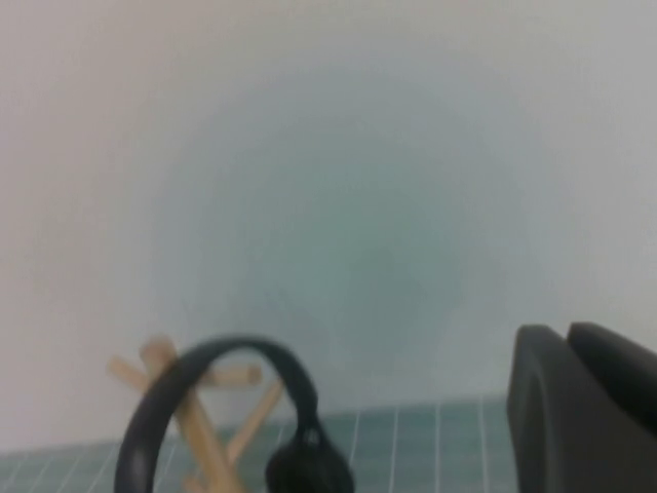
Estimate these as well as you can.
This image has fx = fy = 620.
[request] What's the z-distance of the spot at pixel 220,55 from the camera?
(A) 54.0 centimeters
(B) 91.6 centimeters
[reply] (A)
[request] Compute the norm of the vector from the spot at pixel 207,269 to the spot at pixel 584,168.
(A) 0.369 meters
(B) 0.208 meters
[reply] (A)
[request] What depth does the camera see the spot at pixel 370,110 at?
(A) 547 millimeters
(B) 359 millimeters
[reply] (A)
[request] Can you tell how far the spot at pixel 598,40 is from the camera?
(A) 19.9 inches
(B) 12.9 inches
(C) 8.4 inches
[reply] (A)
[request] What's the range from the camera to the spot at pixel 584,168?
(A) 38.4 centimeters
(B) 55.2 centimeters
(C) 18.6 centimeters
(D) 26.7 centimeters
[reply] (B)
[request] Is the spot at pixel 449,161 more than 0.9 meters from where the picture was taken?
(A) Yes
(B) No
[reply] (B)
